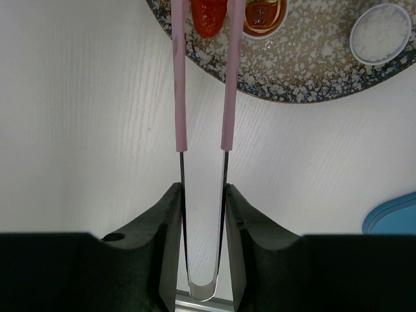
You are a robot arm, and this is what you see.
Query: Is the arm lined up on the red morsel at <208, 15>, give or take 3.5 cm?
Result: No
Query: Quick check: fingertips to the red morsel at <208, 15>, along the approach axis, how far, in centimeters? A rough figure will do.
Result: 12 cm
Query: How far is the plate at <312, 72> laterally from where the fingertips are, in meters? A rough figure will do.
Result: Right by 0.09 m
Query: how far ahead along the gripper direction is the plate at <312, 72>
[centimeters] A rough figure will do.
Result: 12 cm
